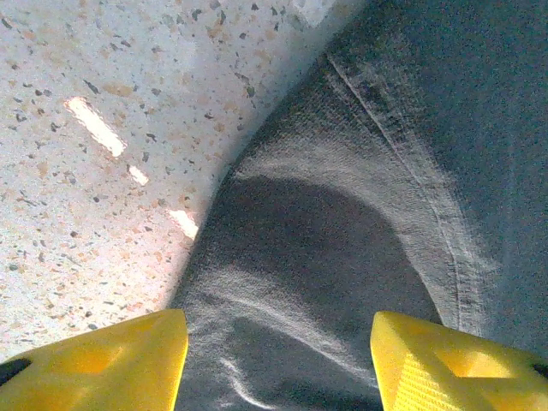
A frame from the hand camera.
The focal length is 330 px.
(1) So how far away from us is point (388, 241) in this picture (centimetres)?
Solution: I'd estimate 13.1 cm.
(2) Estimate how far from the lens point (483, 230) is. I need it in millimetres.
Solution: Approximately 128 mm.
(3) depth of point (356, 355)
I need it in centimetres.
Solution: It's 15.8 cm away.
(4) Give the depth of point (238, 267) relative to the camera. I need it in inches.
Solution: The depth is 5.1 in.
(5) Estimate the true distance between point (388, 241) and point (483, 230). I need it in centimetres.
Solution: Close to 3.7 cm.
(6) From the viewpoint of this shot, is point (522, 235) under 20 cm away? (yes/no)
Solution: yes
